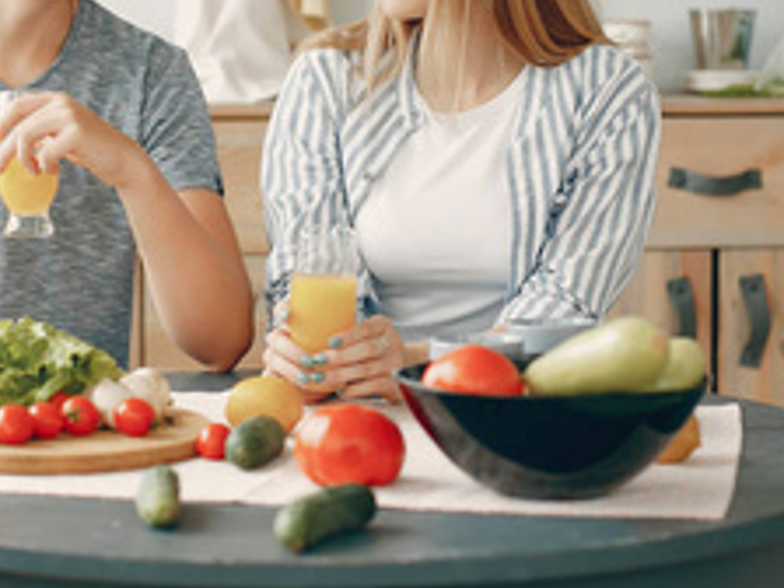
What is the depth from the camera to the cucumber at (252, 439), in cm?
135.8
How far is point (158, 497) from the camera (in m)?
1.190
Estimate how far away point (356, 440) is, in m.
1.288
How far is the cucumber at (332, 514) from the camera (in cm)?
114.1
